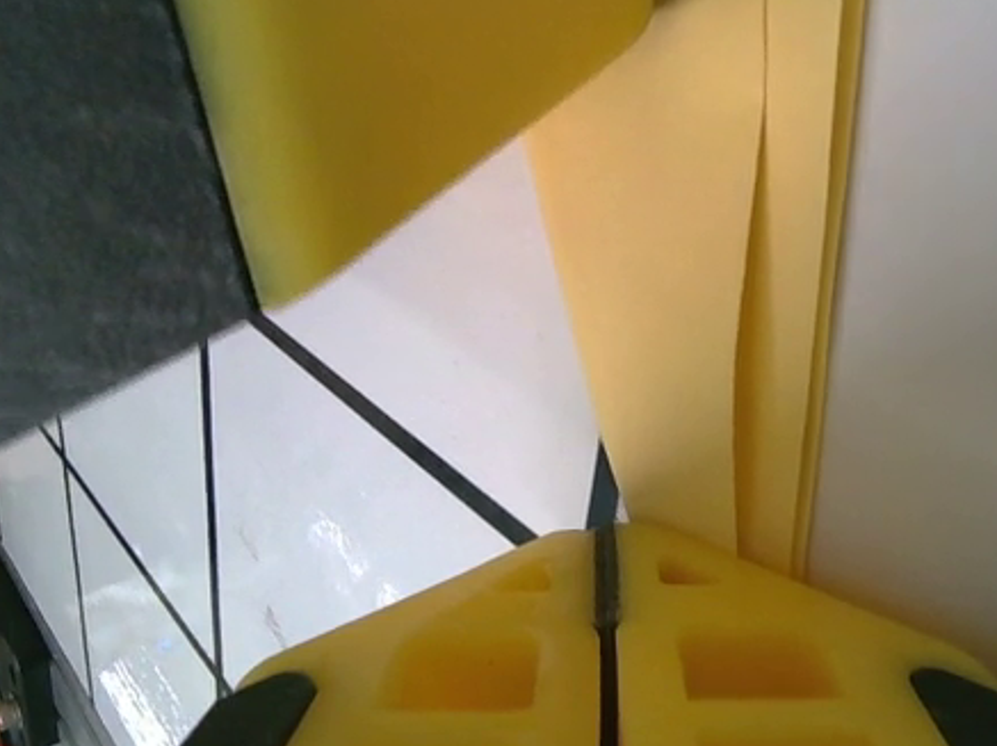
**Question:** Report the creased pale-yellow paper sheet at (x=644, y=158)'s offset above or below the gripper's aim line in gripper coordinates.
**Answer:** 1.7 inches up

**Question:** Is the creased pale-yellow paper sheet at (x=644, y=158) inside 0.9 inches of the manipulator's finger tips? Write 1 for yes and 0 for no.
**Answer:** 0

